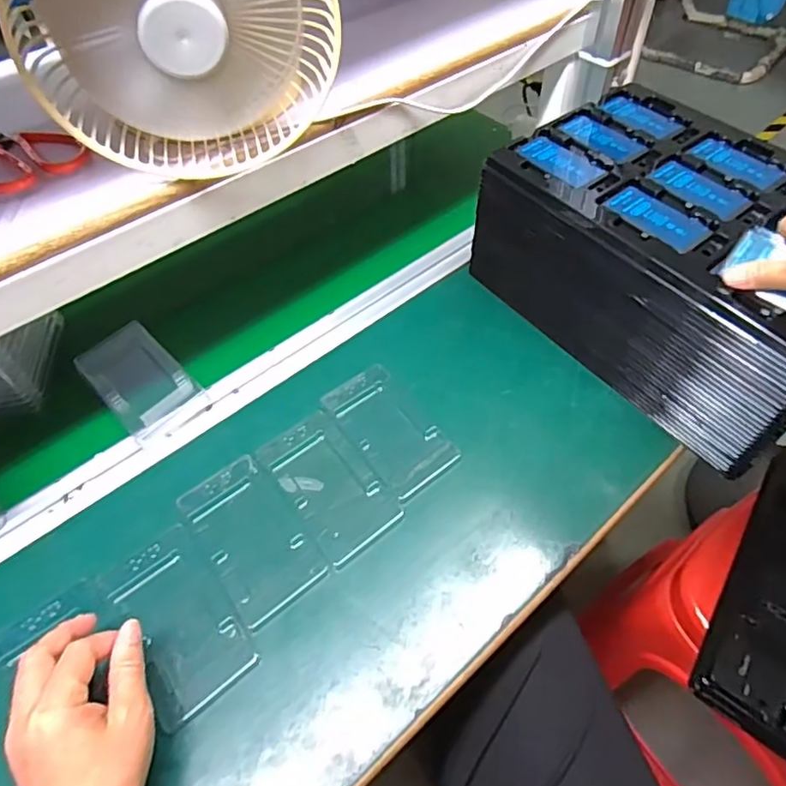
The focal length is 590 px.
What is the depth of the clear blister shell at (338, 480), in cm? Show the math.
Endpoints: (291, 427), (372, 543)
Actual size ≈ 12.4 cm
Apparent size = sqrt((372 - 291)^2 + (543 - 427)^2) = 141 px
Depth = focal length * actual size / apparent size = 590 * 12.4 / 141 = 51.9 cm
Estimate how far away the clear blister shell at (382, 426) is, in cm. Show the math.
Endpoints: (349, 380), (433, 481)
Actual size ≈ 12.3 cm
Apparent size = sqrt((433 - 349)^2 + (481 - 380)^2) = 131 px
Depth = focal length * actual size / apparent size = 590 * 12.3 / 131 = 55.4 cm
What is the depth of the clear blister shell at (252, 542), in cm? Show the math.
Endpoints: (209, 477), (291, 603)
Actual size ≈ 12.4 cm
Apparent size = sqrt((291 - 209)^2 + (603 - 477)^2) = 150 px
Depth = focal length * actual size / apparent size = 590 * 12.4 / 150 = 48.8 cm
